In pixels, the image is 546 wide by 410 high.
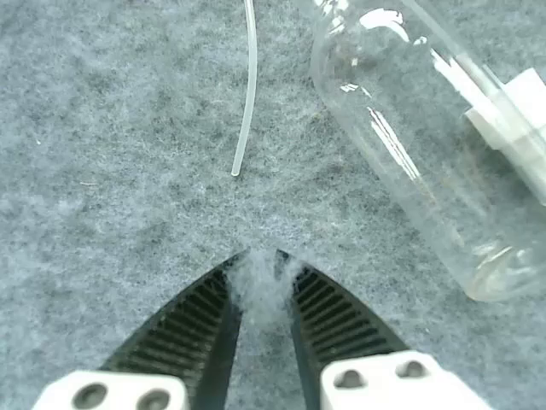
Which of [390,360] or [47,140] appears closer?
[390,360]

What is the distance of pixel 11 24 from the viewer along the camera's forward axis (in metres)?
0.155

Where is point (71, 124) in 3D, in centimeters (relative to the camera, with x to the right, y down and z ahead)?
(-7.8, -3.1, 14.9)

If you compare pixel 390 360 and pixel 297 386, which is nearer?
pixel 390 360

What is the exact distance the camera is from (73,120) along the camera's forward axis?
149 millimetres

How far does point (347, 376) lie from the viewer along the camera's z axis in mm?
75

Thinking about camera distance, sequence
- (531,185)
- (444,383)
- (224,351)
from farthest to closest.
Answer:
1. (531,185)
2. (224,351)
3. (444,383)

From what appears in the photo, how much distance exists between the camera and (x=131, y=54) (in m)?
0.150

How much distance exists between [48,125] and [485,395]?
0.609 feet

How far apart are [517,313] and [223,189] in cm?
11.1

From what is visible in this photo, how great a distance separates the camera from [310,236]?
0.454 ft

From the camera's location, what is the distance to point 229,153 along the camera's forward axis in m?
0.143

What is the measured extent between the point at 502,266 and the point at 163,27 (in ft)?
0.498

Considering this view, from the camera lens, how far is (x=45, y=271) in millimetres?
144

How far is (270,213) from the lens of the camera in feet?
0.460

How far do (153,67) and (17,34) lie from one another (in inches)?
2.34

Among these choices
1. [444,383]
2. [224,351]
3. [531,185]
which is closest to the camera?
[444,383]

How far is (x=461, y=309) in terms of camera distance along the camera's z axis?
0.435ft

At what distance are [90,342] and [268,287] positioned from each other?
0.072 metres

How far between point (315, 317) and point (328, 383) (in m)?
0.028

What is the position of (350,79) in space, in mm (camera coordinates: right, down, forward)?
(29, -46, 143)

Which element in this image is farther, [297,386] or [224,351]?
[297,386]

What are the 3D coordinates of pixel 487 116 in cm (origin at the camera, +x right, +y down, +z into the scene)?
(7.0, -2.9, 12.7)
